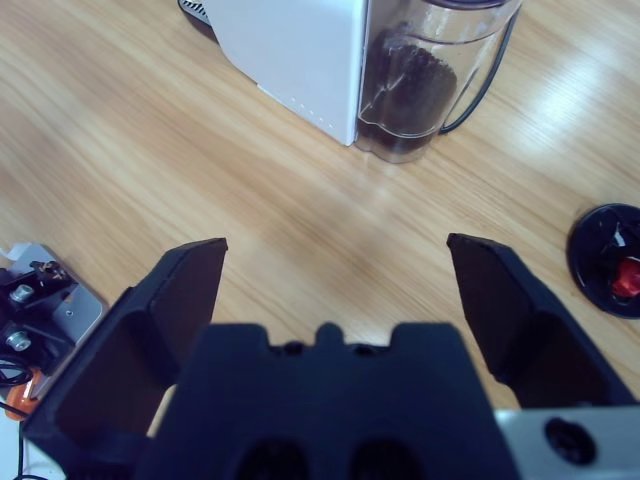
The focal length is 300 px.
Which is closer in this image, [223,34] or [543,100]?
[223,34]

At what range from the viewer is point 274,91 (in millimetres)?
310

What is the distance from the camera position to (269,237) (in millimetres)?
292

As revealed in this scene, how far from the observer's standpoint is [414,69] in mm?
189

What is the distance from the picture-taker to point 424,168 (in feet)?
0.991

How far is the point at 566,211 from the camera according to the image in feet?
0.952

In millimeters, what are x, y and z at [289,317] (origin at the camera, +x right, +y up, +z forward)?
(-36, -59, 277)

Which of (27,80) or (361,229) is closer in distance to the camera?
(361,229)

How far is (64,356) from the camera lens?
26.4 centimetres

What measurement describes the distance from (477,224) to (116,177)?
37.0cm

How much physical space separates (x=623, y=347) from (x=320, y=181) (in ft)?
1.063

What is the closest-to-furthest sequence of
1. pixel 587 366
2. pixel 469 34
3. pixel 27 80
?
pixel 587 366 → pixel 469 34 → pixel 27 80

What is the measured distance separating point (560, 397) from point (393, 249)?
222mm

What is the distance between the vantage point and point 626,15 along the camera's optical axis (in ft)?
1.088

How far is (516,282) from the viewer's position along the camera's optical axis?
0.266 ft

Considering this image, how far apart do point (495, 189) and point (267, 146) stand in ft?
0.773

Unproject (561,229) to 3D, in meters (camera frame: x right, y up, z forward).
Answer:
(0.227, 0.024, 0.287)
